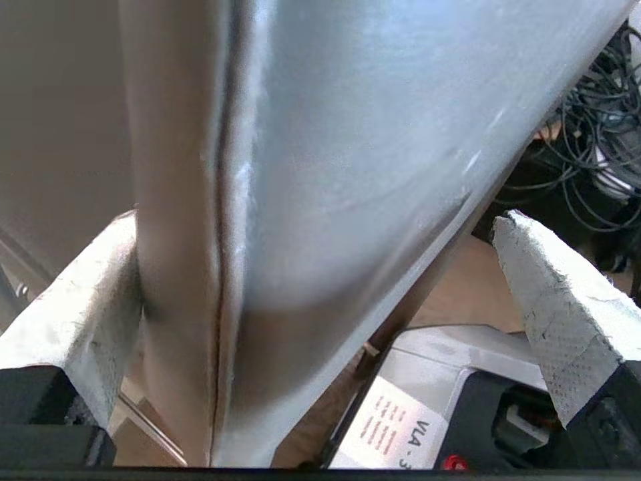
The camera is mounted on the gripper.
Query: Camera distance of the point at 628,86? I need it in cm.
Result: 87
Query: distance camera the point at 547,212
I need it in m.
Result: 0.89
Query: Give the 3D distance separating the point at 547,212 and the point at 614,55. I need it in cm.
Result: 32
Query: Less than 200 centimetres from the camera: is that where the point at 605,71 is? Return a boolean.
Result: true
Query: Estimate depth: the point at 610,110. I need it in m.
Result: 0.87
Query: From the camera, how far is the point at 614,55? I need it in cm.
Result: 87
